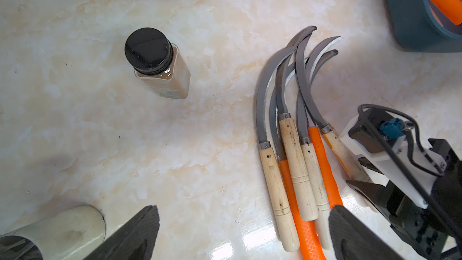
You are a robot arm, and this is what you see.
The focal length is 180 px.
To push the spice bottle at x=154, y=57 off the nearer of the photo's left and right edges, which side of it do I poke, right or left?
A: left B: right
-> B: right
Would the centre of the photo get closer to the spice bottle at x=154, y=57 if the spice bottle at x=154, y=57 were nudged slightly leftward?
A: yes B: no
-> B: no
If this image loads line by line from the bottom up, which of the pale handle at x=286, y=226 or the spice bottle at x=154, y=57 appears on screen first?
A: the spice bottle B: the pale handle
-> B: the pale handle
